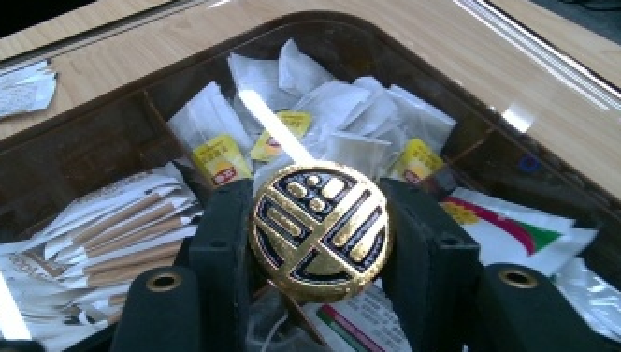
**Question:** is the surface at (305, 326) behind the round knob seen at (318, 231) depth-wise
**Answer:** Yes.

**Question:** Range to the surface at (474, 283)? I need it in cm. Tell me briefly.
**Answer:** Seen from the camera, the surface at (474, 283) lies at a depth of 7.2 centimetres.

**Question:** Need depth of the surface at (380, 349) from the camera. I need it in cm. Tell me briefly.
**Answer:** The surface at (380, 349) lies at roughly 14.9 centimetres from the camera.

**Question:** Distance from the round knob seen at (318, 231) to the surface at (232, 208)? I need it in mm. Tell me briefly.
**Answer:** The distance from the surface at (232, 208) to the round knob seen at (318, 231) is 18 millimetres.

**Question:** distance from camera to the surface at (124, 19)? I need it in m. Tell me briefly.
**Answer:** The surface at (124, 19) appears at a camera distance of 0.339 metres.

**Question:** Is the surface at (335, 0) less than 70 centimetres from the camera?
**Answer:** Yes.

